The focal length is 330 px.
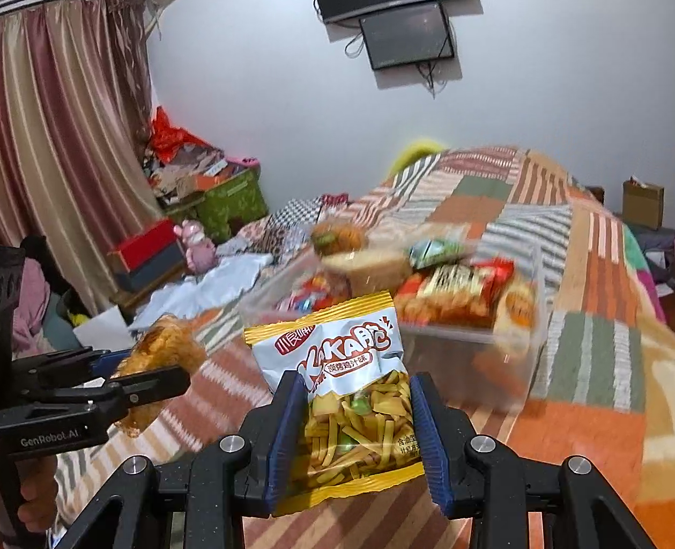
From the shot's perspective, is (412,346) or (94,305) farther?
(94,305)

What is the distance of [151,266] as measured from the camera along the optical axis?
1144mm

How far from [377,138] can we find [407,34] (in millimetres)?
579

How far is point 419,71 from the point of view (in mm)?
1328

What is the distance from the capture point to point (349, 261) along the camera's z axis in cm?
27.5

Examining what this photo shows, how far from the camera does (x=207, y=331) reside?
41.7cm

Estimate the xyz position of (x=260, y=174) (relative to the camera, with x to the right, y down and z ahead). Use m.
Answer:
(-0.478, -0.624, 1.967)

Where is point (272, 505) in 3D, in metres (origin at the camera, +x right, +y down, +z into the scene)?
(-0.015, 0.052, 0.061)

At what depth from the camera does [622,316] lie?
0.804ft

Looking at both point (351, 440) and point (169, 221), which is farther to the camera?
point (169, 221)

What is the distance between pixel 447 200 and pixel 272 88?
4.938ft

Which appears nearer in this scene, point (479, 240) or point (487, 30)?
point (479, 240)

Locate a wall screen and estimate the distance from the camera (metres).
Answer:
(406,36), 1.192 metres

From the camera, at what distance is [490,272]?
0.233m

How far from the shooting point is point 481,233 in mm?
427

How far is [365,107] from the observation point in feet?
5.015

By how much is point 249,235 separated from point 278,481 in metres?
1.325

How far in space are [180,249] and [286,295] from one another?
109.6cm
